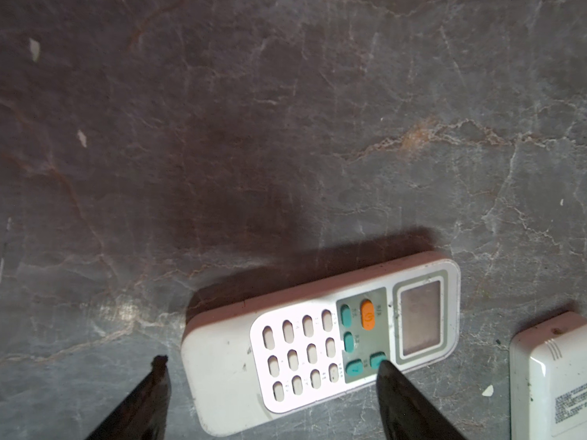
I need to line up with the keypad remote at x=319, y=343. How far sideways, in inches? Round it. 1in right
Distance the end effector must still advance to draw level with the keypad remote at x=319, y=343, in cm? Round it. 3cm
